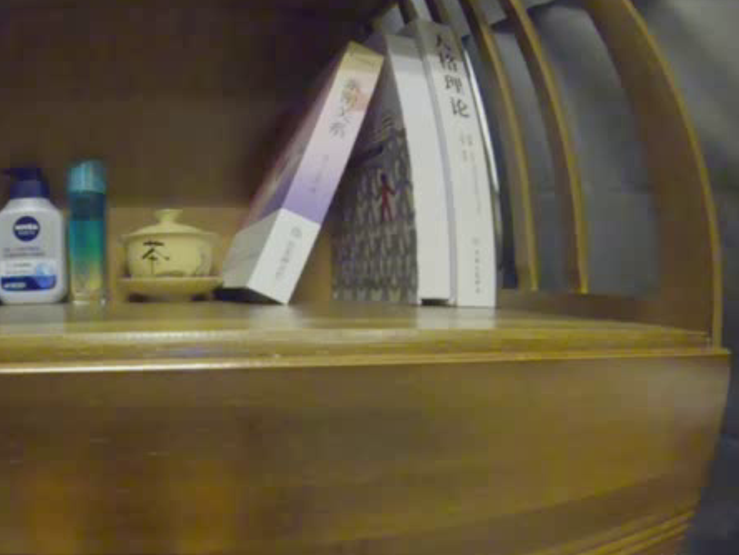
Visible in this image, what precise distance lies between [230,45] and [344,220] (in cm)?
23.7

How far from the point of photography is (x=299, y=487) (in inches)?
5.26

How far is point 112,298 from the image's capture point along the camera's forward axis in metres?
0.414

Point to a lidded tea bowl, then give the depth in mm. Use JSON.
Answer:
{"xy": [168, 253], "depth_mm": 384}

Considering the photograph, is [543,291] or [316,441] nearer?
[316,441]

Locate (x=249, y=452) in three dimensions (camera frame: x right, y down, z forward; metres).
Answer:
(-0.029, 0.051, 0.128)

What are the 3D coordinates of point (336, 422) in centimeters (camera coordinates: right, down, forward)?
(-0.8, 4.4, 13.8)

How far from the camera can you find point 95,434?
0.367 feet

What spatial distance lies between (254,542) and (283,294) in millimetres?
226

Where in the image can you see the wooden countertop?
[133, 339]

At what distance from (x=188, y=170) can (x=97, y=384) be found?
15.65 inches

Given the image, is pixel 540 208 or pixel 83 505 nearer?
pixel 83 505

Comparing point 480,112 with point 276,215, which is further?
point 480,112

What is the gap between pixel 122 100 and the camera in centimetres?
44.7

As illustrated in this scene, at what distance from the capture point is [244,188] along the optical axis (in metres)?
0.491

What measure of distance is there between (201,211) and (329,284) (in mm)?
142

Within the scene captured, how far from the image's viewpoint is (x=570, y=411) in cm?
17.7

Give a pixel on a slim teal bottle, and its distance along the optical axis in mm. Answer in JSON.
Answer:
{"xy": [85, 230], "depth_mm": 402}

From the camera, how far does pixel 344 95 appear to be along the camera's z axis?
370 millimetres

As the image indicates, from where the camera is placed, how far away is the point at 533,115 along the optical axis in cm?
35.5
